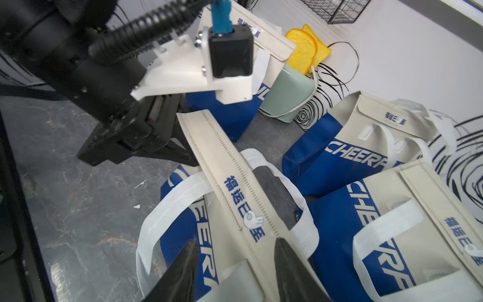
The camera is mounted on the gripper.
Query: Can you confirm the bag @ (343, 151) lies to the right of the end effector? Format: JSON
Result: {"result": true}
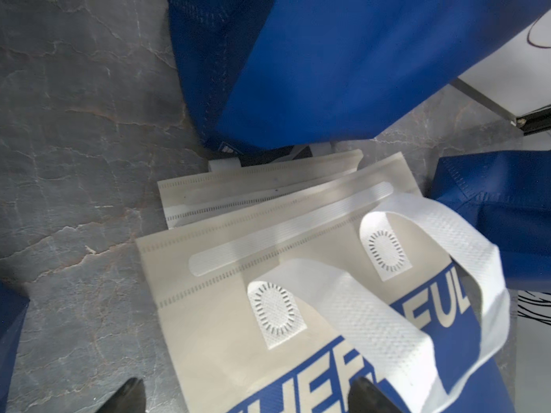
Query: Can you confirm the bag @ (543, 202) lies to the right of the end effector? Format: JSON
Result: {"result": true}
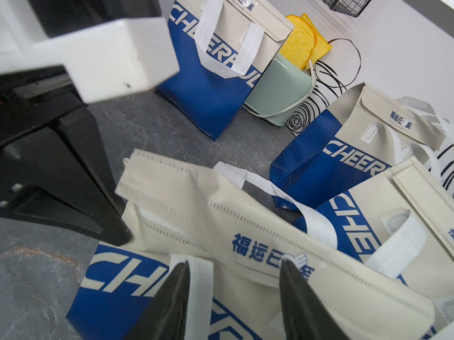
Query: Can you confirm the white handle @ (212, 8) lies to the right of the end effector? Format: JSON
Result: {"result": false}
